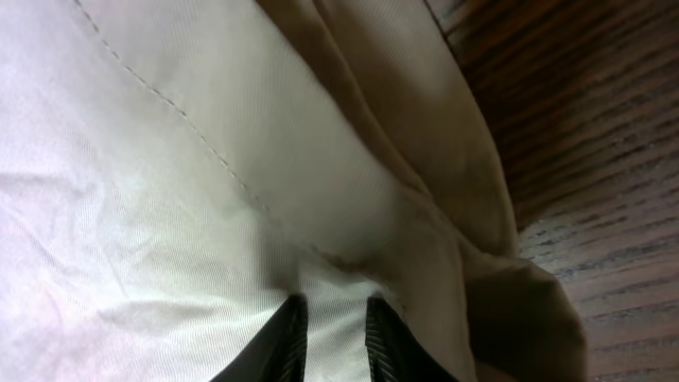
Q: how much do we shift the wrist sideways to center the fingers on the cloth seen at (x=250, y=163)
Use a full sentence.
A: Lining my fingers up with the cloth seen at (x=250, y=163) takes a sideways move of 0.019 m to the left.
